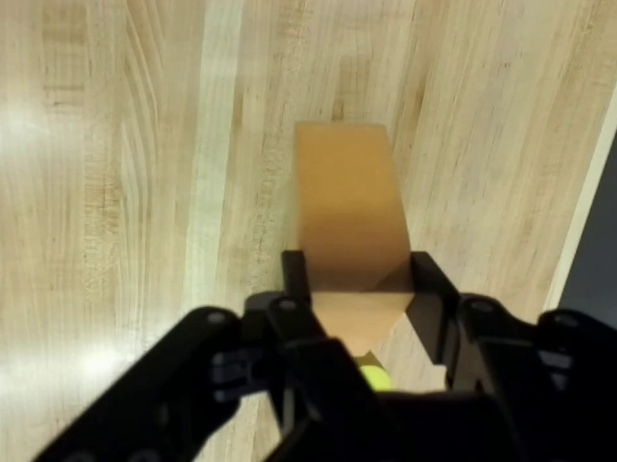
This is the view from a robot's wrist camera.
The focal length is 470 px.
> Is it the point at (126,86) or the point at (408,172) that's closer to the camera?
the point at (126,86)
> Is it the point at (492,21) or the point at (4,228) that's closer to the camera?
the point at (4,228)
> Is it the point at (290,391) or the point at (165,177) that's closer to the camera?
the point at (290,391)
> Where along the depth axis is the point at (17,30), counting from the camera in millimetres?
~296 millimeters
